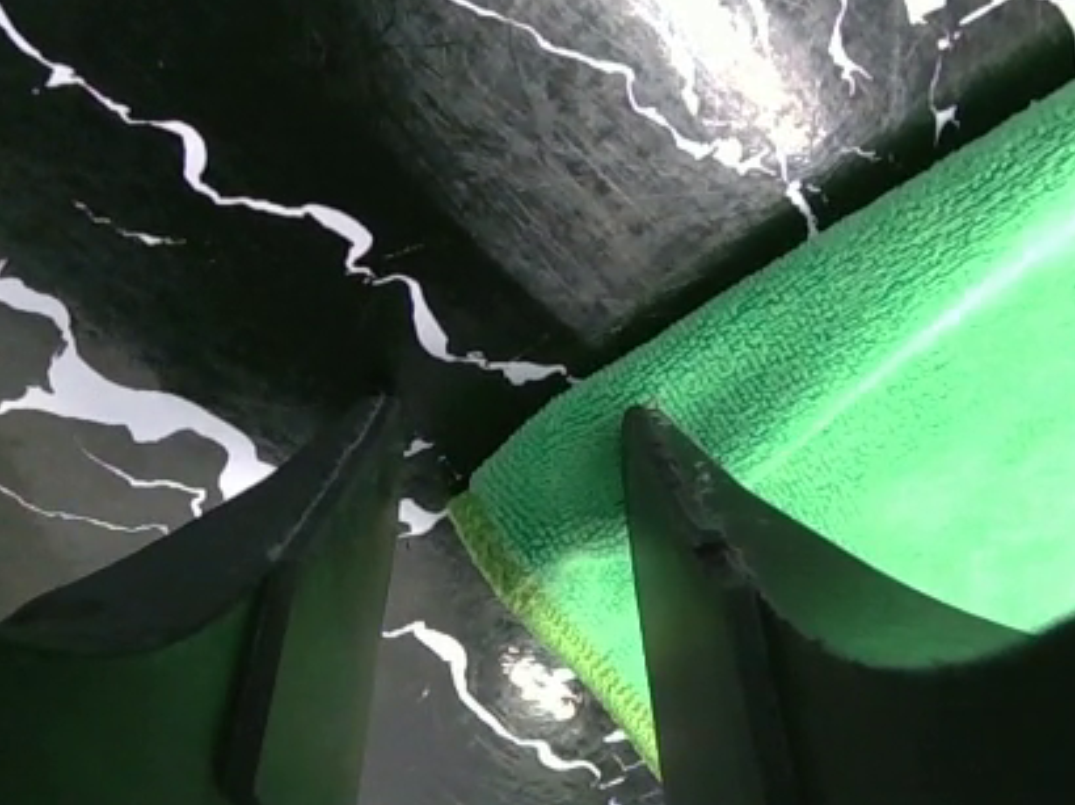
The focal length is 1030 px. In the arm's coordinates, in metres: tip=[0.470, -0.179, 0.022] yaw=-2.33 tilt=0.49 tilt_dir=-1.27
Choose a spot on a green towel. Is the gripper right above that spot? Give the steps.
Green towel: pixel (1052, 381)
Where the gripper would land: (503, 416)
Offset right in the image: about 0.089 m
Offset up in the image: about -0.001 m
Image right, in the arm's axes = (cos(yaw), sin(yaw)) = (cos(-2.33), sin(-2.33)) = (-0.688, -0.725)
Image up, in the arm's axes = (-sin(yaw), cos(yaw)) = (0.725, -0.688)
Move = offset right * image right + offset up * image up = 0.089 * (-0.688, -0.725) + (-0.001) * (0.725, -0.688) = (-0.062, -0.064) m
New position = tip + move = (0.470, -0.179) + (-0.062, -0.064) = (0.408, -0.243) m
Distance to move = sqrt((-0.062)^2 + (-0.064)^2) = 0.089 m
Lined up (within 0.02 m)? 0.089 >= 0.02, so no
